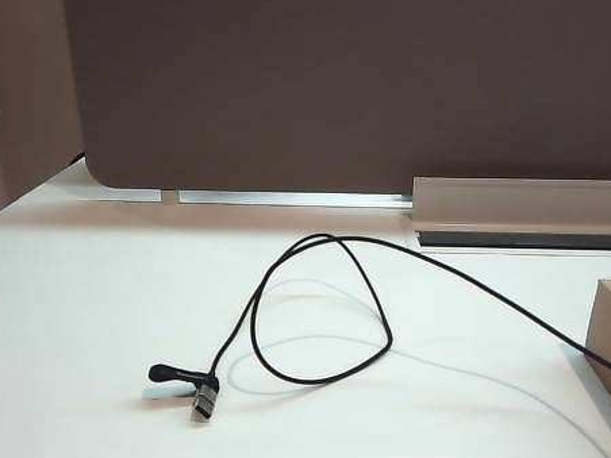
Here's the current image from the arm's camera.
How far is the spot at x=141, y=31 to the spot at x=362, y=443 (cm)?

~59 centimetres.

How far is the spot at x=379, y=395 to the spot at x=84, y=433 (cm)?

~19 centimetres.

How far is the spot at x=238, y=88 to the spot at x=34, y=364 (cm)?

~44 centimetres.

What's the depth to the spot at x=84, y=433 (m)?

~0.38 metres.

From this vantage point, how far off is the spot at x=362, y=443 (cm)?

~37 centimetres.

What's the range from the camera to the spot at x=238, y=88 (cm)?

~78 centimetres.

